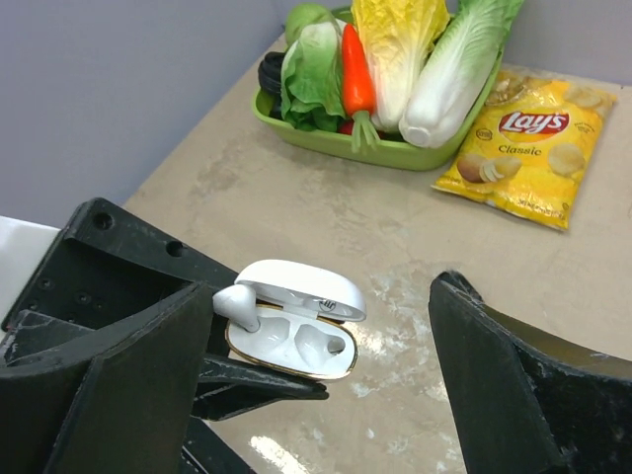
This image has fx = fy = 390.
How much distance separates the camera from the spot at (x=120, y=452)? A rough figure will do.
Roughly 8 centimeters
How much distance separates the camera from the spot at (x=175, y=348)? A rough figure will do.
Roughly 11 centimeters
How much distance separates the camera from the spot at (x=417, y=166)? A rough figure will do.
Roughly 55 centimeters
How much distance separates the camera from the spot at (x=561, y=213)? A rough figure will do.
Roughly 47 centimeters
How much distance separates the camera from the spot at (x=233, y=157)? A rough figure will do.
Roughly 70 centimeters
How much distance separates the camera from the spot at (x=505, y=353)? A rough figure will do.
Roughly 9 centimeters
